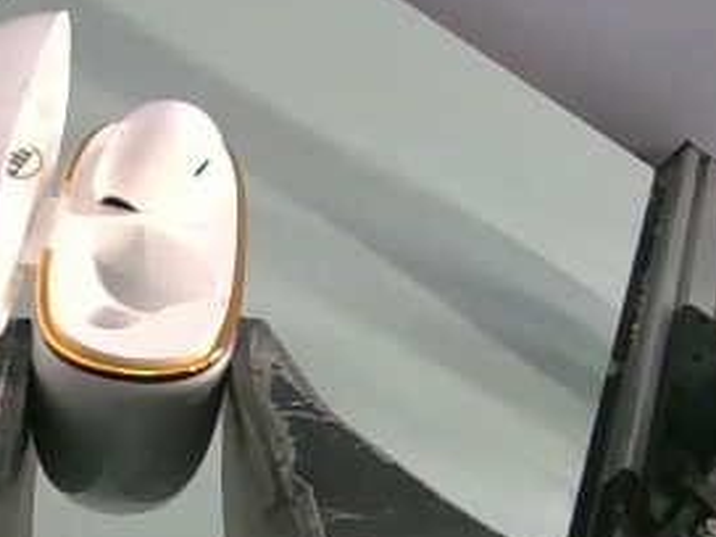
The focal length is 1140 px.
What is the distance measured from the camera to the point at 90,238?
123 millimetres

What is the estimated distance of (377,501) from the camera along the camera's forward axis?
9.0 centimetres

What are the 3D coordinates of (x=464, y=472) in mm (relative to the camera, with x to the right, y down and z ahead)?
(51, 104, 607)

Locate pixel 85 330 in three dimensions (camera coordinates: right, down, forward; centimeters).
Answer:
(-2.8, 0.6, 11.5)

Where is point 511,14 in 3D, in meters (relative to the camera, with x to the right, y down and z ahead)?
(0.120, -0.206, 0.942)

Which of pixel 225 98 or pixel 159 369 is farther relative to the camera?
pixel 225 98

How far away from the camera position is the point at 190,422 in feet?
0.405

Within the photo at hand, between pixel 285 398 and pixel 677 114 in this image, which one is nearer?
pixel 285 398

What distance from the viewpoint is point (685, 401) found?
2.286ft

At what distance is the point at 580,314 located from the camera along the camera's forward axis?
74.7 centimetres

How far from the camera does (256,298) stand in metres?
0.605

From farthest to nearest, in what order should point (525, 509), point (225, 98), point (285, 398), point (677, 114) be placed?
point (677, 114)
point (225, 98)
point (525, 509)
point (285, 398)

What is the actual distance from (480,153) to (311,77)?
13.2 centimetres

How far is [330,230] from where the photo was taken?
673 mm

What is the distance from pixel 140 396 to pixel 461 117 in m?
0.730

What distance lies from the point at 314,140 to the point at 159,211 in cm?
59.7

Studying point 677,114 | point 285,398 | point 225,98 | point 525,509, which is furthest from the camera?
point 677,114

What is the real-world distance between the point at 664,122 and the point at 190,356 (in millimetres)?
891

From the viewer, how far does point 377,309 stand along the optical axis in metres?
0.650

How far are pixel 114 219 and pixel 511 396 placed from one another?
1.820ft

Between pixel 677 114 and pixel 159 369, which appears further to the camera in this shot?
pixel 677 114

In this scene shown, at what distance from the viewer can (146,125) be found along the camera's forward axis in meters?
0.137

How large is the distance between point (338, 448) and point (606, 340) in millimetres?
659
